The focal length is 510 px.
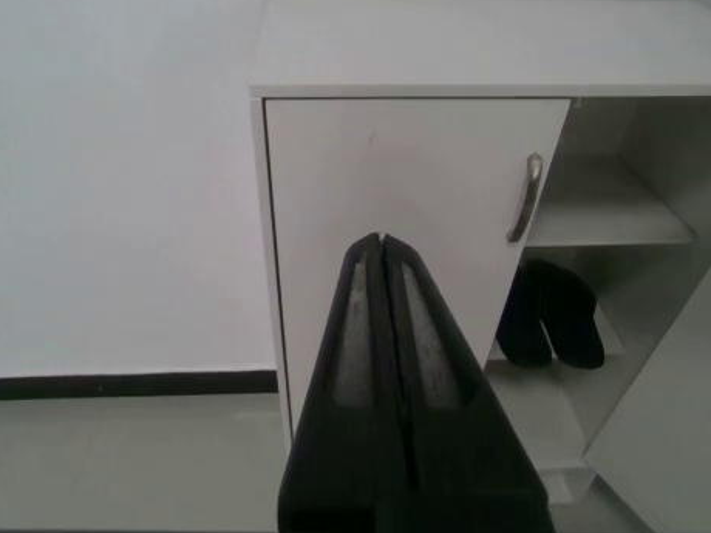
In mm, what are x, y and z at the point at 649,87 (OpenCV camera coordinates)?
(213, -130, 372)

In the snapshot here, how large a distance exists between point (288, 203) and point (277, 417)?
0.644 metres

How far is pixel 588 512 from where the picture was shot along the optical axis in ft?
2.793

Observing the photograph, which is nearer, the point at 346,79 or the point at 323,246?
the point at 346,79

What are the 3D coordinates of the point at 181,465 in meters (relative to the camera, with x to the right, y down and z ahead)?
(-0.306, 0.349, 0.865)

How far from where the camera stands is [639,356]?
2.151 feet

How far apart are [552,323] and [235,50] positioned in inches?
21.28

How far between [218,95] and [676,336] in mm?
601

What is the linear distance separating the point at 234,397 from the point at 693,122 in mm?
834

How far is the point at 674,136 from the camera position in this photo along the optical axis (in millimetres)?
594

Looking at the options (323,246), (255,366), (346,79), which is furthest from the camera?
(255,366)

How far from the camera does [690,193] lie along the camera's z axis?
1.869 ft

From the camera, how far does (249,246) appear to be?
74.8 cm

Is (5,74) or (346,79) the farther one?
(5,74)

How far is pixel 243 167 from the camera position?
66.0cm

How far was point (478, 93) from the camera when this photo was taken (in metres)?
0.359

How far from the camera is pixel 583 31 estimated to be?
0.461m

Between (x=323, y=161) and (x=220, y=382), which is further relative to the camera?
(x=220, y=382)

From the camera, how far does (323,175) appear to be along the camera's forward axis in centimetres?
38.4

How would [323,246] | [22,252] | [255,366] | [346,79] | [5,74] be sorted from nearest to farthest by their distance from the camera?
[346,79] < [323,246] < [5,74] < [22,252] < [255,366]

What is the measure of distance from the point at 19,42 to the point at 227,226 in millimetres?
321

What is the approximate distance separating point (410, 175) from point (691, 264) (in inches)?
14.88

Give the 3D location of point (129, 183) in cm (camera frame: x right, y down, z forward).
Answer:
(-30.4, -11.2, 66.5)
